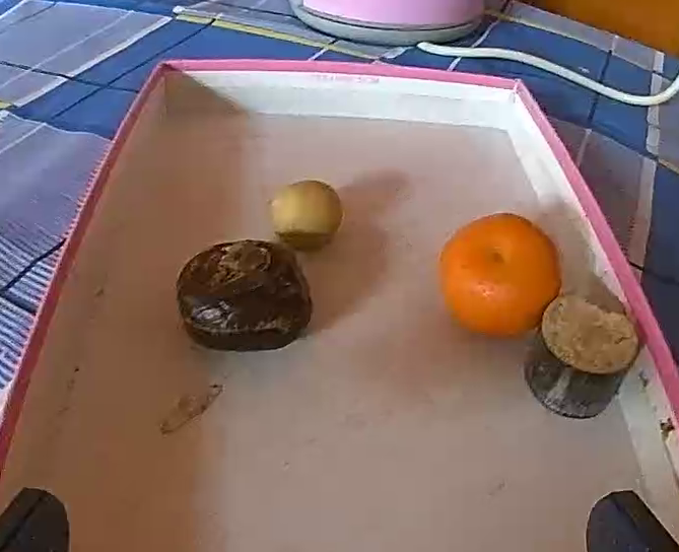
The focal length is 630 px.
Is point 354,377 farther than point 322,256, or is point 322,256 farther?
point 322,256

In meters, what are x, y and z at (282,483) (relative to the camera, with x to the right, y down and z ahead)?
(-0.016, 0.058, 0.168)

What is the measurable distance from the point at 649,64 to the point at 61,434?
486mm

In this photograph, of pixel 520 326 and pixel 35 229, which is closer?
pixel 520 326

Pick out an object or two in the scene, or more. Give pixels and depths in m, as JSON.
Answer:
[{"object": "pink-rimmed tray", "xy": [636, 291], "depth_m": 0.198}, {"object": "small yellowish fruit", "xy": [307, 212], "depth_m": 0.229}, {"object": "dark brown fruit", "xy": [243, 296], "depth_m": 0.190}]

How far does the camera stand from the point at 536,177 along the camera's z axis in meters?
0.284

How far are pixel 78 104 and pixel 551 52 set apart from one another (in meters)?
0.333

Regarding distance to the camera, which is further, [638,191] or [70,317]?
[638,191]

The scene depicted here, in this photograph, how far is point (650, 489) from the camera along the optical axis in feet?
0.557

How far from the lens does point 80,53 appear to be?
1.285ft

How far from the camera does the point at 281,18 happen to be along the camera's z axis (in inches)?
17.16

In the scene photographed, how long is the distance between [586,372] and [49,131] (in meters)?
0.291

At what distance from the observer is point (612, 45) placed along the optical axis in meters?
0.459

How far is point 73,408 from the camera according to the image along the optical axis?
180 millimetres

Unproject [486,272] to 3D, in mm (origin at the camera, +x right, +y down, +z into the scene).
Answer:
(47, -1, 195)

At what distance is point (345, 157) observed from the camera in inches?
11.53

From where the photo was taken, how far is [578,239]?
9.29 inches

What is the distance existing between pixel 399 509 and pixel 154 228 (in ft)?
0.488
